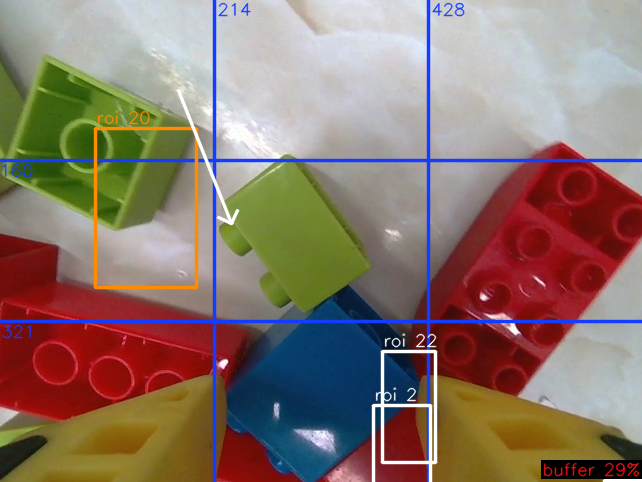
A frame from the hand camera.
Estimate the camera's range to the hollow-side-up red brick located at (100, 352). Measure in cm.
The distance between the camera and the hollow-side-up red brick located at (100, 352) comes out to 11.4 centimeters.
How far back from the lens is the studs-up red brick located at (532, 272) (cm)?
Seen from the camera, the studs-up red brick located at (532, 272) lies at a depth of 9.9 centimeters.
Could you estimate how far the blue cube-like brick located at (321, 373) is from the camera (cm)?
The range from the camera to the blue cube-like brick located at (321, 373) is 9.8 centimeters.
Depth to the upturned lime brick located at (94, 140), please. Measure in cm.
From where the picture was taken, the upturned lime brick located at (94, 140) is about 10.2 centimeters away.
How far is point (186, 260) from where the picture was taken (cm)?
Relative to the camera, point (186, 260) sits at a depth of 12.3 centimeters.
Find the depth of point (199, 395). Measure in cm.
From where the picture was taken, point (199, 395) is about 7.8 centimeters away.
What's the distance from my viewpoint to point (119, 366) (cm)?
From the viewpoint of this photo, point (119, 366) is 11.4 centimeters away.
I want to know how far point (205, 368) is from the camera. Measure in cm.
Along the camera's viewing axis, point (205, 368) is 11.2 centimeters out.
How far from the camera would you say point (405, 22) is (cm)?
The camera sees point (405, 22) at a depth of 11.0 centimeters.
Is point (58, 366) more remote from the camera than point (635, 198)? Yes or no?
yes
